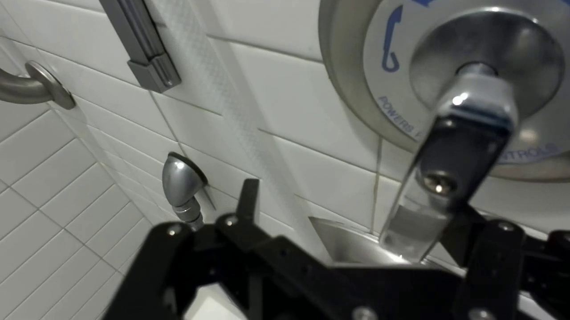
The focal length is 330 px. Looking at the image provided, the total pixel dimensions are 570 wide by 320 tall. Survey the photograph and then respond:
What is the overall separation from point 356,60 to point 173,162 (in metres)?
0.31

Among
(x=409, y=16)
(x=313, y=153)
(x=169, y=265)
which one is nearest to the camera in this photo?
(x=169, y=265)

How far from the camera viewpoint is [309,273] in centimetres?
8.4

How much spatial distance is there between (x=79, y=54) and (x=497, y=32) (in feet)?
1.28

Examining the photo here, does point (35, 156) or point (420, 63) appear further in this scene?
point (35, 156)

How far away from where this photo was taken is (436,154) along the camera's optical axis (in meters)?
0.09

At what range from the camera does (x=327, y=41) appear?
15.2cm

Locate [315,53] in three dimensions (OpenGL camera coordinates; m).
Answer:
(0.016, 0.056, -0.170)

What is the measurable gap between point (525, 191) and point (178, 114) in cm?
28.3

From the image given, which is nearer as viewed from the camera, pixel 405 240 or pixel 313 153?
pixel 405 240

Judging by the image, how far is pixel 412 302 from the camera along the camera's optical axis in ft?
0.27

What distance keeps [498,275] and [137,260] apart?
0.10 m

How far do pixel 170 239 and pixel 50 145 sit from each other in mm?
645

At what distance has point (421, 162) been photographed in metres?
0.09

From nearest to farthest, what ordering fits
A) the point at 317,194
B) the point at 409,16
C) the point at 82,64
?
the point at 409,16 → the point at 317,194 → the point at 82,64

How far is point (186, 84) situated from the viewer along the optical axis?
0.27 meters

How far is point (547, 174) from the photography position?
0.14 meters

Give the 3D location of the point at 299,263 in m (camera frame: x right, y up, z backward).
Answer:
(0.004, -0.028, -0.088)

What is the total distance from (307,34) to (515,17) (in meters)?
0.09

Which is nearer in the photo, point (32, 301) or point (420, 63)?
point (420, 63)

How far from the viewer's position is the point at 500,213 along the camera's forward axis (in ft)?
0.60

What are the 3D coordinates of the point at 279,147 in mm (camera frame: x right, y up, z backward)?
(-5, 10, -251)

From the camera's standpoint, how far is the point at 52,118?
23.36 inches
